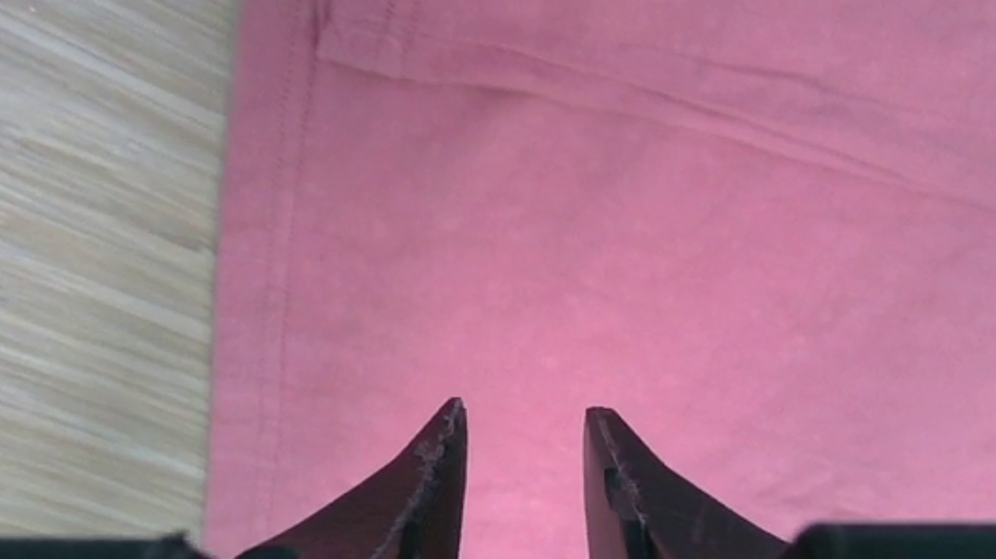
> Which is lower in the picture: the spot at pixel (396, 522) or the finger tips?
the spot at pixel (396, 522)
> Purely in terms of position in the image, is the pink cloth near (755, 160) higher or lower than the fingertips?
higher
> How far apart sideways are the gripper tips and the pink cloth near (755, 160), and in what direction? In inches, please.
right 2.5
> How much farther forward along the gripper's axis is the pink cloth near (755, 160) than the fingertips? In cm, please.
8.6
